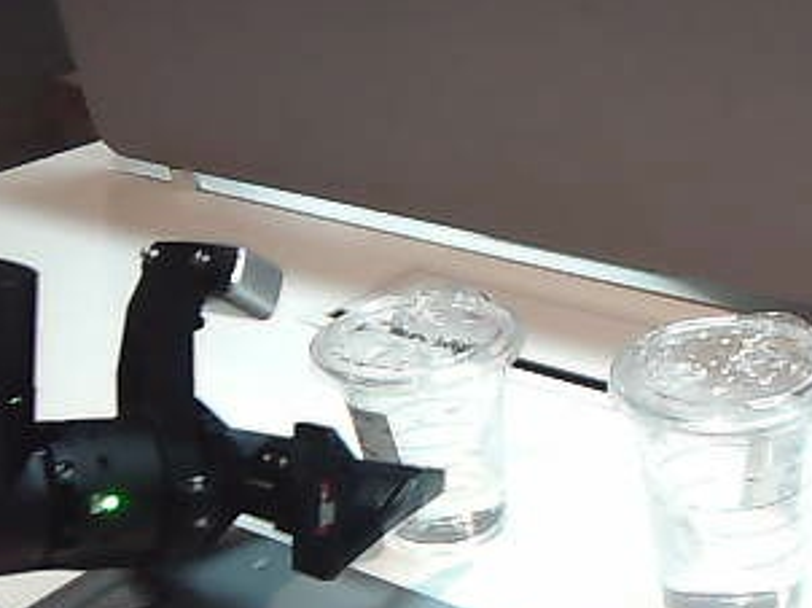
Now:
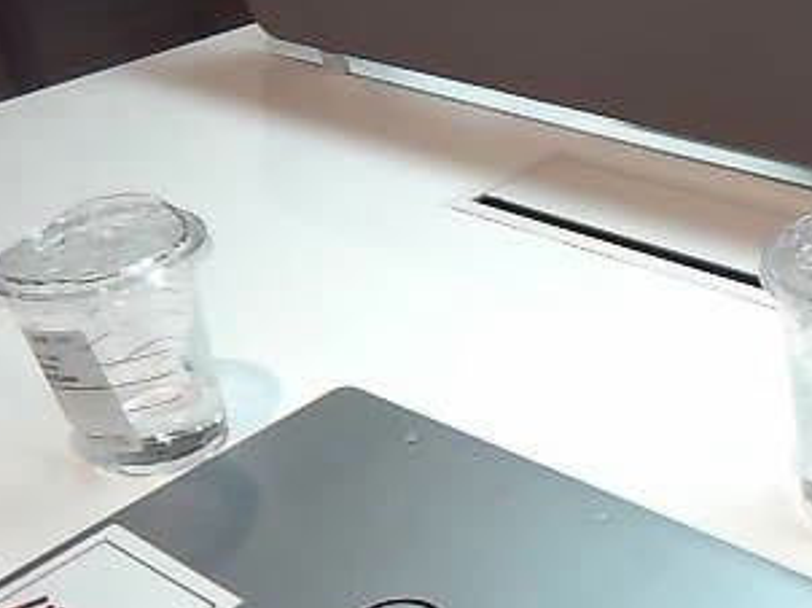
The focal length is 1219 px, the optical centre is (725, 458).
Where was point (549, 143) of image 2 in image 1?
[405, 256]
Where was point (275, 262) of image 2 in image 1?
hidden
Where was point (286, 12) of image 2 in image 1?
[131, 129]
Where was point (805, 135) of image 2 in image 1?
[657, 246]
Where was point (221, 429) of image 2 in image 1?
hidden
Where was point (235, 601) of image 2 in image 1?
out of view
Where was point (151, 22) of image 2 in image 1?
out of view
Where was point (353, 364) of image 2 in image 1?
hidden
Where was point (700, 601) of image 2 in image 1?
out of view
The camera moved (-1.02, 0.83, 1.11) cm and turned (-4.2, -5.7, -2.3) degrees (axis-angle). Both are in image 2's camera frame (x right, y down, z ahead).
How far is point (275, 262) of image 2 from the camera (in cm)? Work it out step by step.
Same point in image 1: hidden, so can't triangulate
Estimated depth ≈ 78.5 cm
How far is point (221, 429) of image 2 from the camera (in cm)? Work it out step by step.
Same point in image 1: hidden, so can't triangulate
Estimated depth ≈ 61.4 cm
